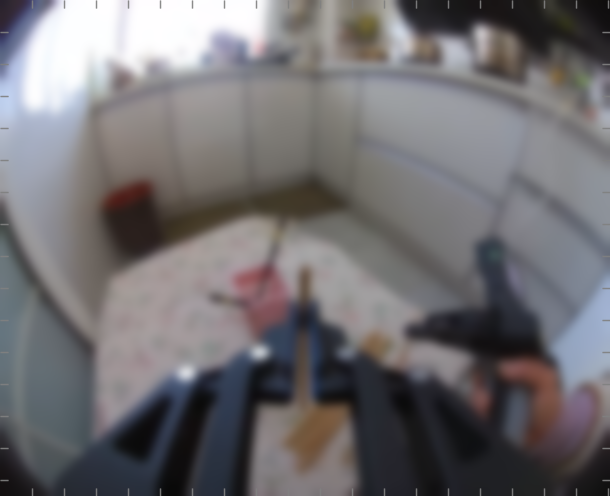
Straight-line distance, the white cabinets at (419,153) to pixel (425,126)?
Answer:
0.108 m
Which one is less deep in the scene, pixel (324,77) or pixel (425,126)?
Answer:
pixel (425,126)
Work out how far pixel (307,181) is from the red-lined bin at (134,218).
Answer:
1.085 m
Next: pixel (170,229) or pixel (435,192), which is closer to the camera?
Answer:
pixel (435,192)
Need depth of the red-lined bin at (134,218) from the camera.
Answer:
0.802 m
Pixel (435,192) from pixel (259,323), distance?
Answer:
0.743 m
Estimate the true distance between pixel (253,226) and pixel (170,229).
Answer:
0.740 m
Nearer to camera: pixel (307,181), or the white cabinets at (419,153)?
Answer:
the white cabinets at (419,153)
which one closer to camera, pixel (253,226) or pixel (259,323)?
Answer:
pixel (259,323)
